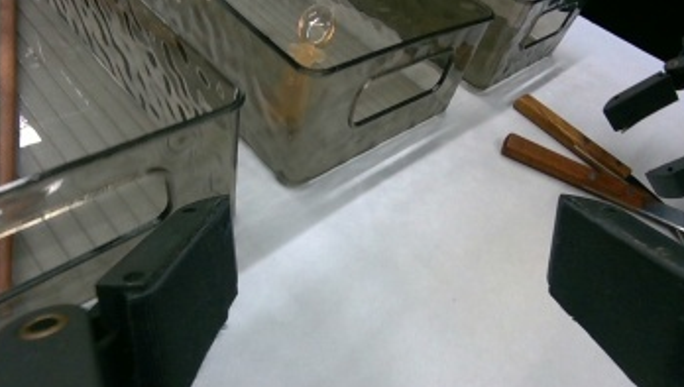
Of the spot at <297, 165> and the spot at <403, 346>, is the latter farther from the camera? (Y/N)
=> N
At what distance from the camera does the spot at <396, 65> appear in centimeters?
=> roughly 21.8 centimeters
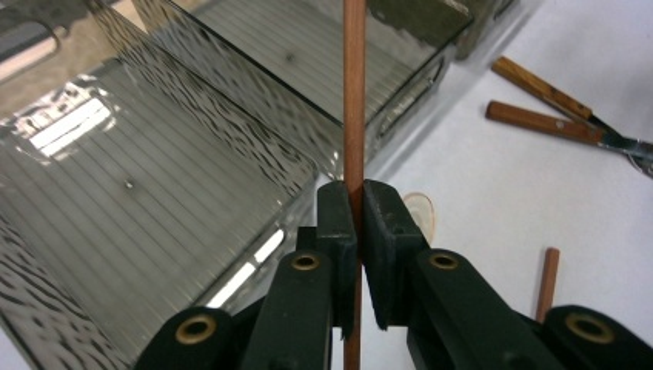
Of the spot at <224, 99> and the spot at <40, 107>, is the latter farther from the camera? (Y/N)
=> Y
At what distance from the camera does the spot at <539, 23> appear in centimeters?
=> roughly 37.4 centimeters
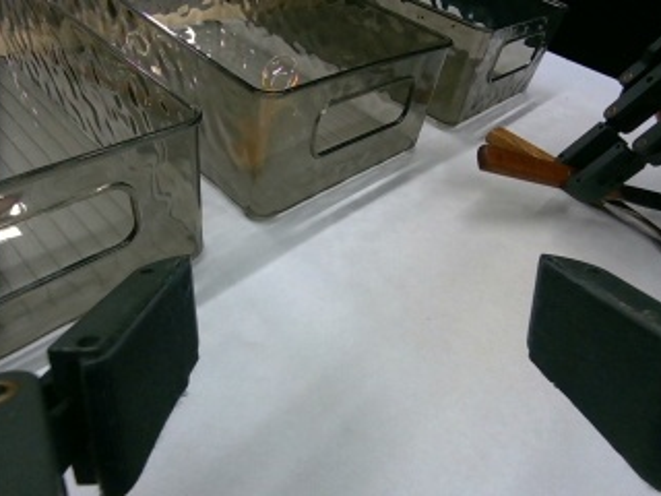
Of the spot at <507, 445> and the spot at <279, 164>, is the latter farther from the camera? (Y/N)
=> Y
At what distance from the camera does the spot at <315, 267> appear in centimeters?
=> roughly 23.0 centimeters
